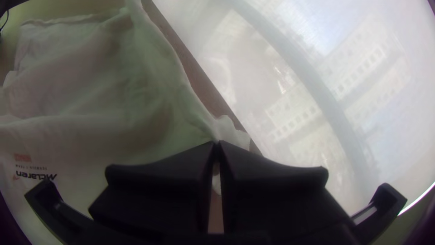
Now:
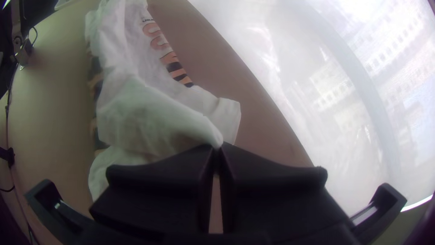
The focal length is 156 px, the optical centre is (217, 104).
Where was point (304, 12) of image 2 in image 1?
[269, 45]
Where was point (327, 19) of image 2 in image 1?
[291, 54]
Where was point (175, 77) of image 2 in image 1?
hidden
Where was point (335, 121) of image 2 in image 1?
[291, 151]
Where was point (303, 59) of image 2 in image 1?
[261, 92]
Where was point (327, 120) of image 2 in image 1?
[283, 150]
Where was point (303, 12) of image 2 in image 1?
[267, 46]
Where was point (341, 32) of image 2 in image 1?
[303, 68]
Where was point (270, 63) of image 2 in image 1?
[226, 94]
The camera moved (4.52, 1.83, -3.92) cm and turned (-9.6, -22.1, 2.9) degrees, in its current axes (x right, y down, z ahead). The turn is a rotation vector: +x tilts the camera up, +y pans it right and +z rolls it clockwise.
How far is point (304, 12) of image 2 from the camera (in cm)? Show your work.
In image 1: (269, 45)
Lens distortion: too large to triangulate
Depth ≈ 39.9 cm
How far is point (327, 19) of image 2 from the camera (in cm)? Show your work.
In image 1: (291, 54)
Lens distortion: too large to triangulate
Depth ≈ 34.8 cm
